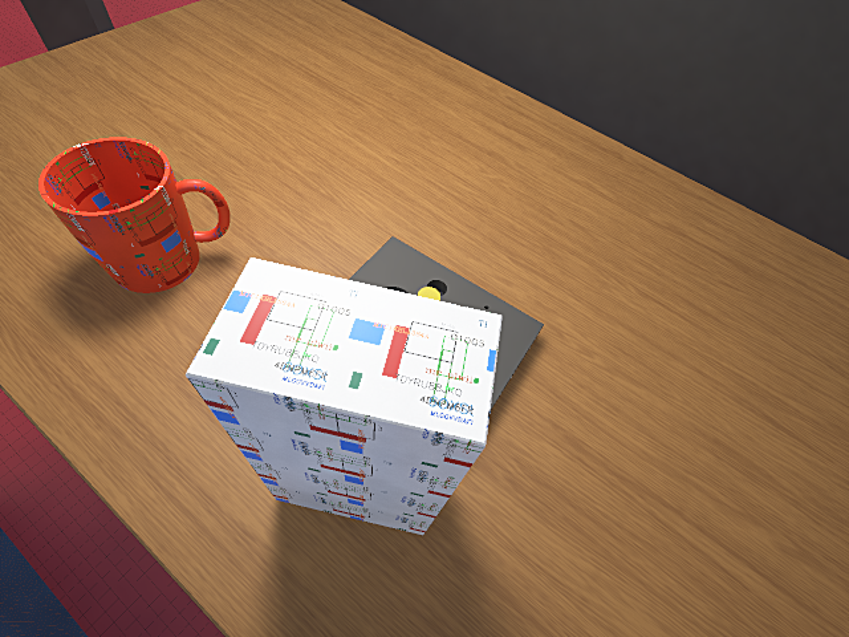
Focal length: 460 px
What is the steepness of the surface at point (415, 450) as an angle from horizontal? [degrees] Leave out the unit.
90
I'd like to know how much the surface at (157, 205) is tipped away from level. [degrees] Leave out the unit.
90
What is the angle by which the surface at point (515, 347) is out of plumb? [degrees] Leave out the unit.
90
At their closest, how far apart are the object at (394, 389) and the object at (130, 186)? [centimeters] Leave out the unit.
18
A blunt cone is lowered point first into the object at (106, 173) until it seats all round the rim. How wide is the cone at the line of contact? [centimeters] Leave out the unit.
8
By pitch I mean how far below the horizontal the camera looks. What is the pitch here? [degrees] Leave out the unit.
56
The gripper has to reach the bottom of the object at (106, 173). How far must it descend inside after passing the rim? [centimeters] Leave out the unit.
10
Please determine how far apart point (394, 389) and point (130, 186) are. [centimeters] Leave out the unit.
38
